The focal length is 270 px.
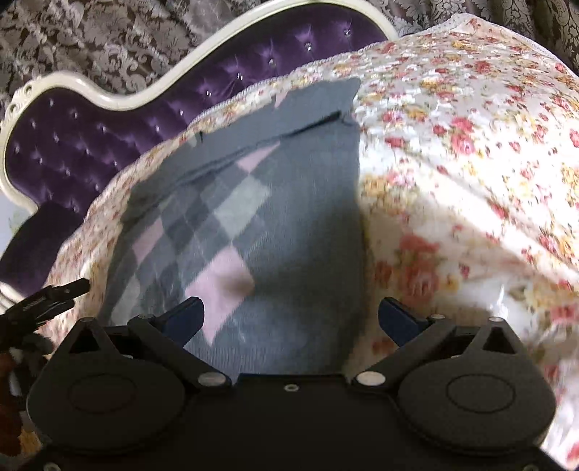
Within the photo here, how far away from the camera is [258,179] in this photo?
0.275 m

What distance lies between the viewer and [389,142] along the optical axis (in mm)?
244

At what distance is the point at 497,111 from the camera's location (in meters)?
0.208

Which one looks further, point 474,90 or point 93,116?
point 93,116

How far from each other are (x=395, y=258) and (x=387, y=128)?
16.6 centimetres

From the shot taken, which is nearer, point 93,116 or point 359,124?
point 359,124

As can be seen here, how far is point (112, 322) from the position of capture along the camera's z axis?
242 mm

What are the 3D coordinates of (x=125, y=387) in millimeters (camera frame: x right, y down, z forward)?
(-38, 34, 47)

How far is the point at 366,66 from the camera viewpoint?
0.393 m

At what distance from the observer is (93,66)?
20.71 inches

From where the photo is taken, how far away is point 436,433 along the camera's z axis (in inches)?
1.41

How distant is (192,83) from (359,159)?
1.791 feet

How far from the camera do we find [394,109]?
275 mm

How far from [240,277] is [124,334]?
5.10 inches

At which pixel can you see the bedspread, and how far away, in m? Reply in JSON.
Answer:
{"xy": [470, 163], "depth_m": 0.206}

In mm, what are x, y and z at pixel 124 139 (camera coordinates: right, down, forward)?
(-487, -291, 636)

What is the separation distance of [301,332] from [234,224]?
123 millimetres

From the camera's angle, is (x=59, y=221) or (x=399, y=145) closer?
(x=399, y=145)
